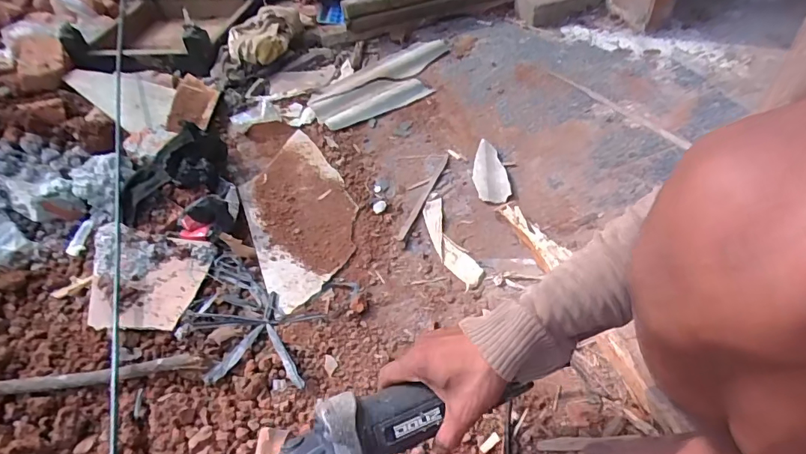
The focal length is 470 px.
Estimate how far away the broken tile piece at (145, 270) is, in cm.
71.3
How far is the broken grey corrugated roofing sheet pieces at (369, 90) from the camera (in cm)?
110.4
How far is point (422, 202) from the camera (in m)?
0.846
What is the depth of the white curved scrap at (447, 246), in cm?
77.0
